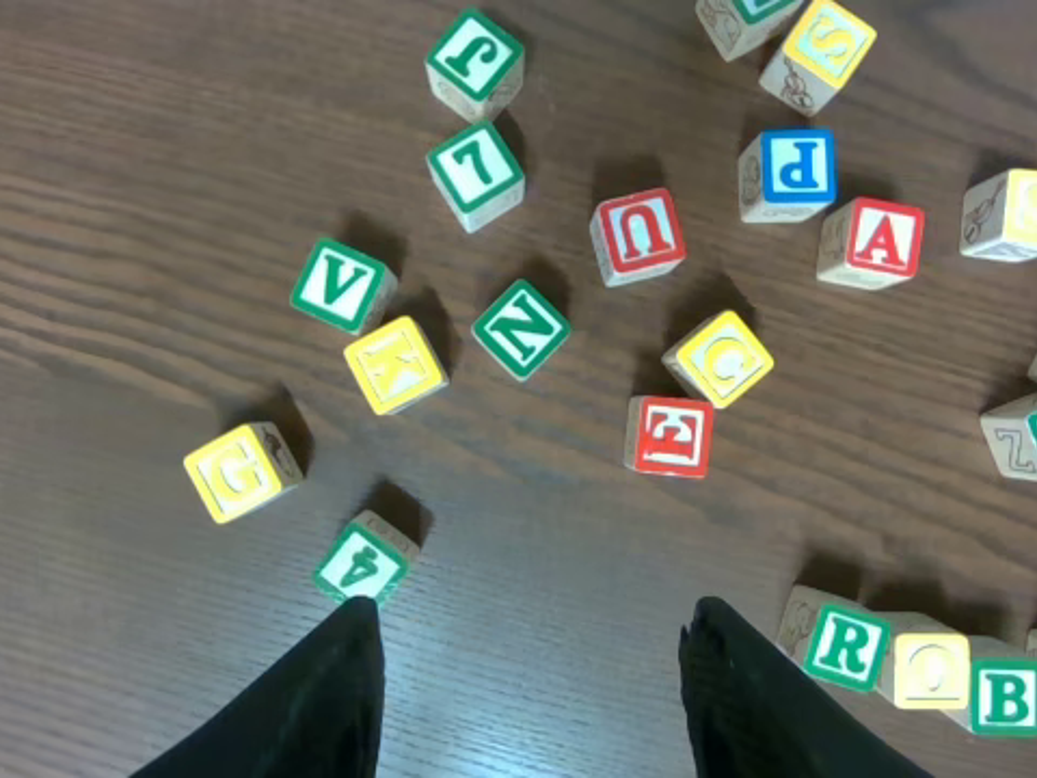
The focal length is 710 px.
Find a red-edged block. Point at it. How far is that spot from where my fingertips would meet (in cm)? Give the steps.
Where the fingertips would meet: at (521, 638), depth ≈ 9.5 cm
Red-edged block: at (636, 227), depth ≈ 28.0 cm
Forward = object depth − fingertip depth = 28.0 − 9.5 = 18.5 cm
Right of the fingertips ≈ 4.4 cm
Down from the fingertips ≈ -9.8 cm
Total distance = √(forward² + right² + down²) = √(18.5² + 4.4² + (-9.8)²) = 21.4 cm
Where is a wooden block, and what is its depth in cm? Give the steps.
Location: (243, 467)
Opposite edges: (198, 493), (286, 446)
Size in pixels = √((286 − 198)² + (493 − 446)²) = 100 px
Actual size ≈ 3.8 cm
Distance = focal length × actual size ÷ size in pixels = 710 × 3.8 ÷ 100 = 27.0 cm
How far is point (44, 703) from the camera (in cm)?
29.9
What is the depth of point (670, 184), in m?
0.311
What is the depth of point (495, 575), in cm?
30.5
